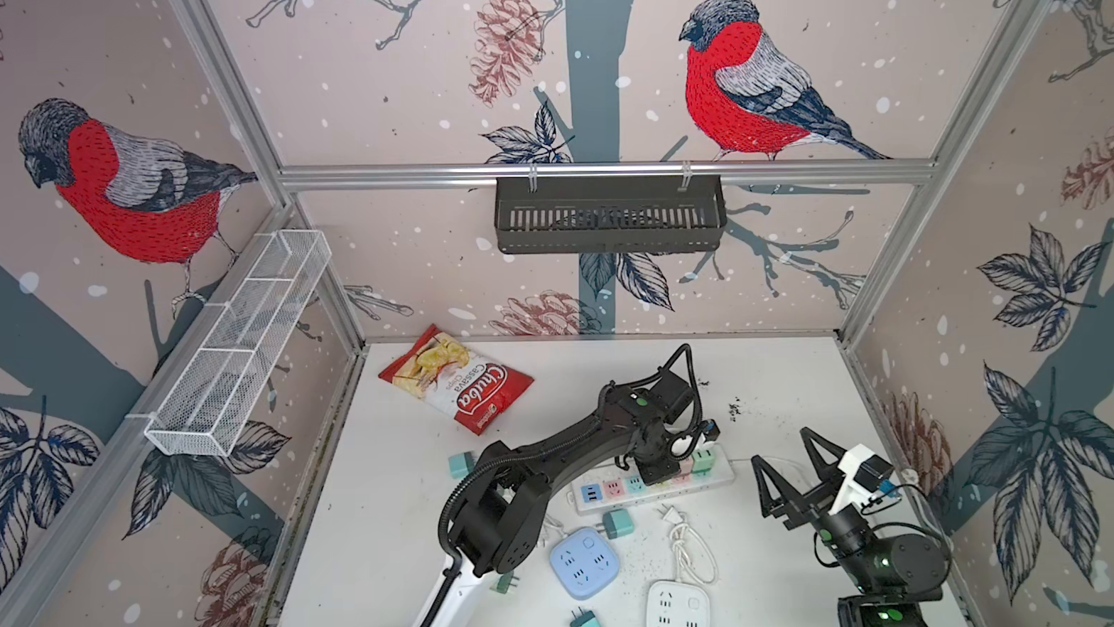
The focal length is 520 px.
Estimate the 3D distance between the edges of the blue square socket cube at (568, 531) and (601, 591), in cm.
11.0
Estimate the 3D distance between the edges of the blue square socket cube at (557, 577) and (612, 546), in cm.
10.5
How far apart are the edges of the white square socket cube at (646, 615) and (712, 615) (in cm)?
10.3
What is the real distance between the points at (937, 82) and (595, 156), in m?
0.568
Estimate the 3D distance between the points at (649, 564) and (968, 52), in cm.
96.7
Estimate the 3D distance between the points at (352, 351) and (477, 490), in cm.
83.1
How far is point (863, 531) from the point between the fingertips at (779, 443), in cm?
14.3
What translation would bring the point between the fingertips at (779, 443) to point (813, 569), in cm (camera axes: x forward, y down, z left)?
-0.2, 17.0, -4.5
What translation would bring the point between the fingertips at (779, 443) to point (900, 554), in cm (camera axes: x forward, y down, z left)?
-14.7, 10.2, -7.3
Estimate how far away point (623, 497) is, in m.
0.938
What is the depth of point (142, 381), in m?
0.682
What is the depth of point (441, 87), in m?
0.864
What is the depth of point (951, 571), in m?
0.930
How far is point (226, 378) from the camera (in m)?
0.752
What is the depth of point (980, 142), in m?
0.870
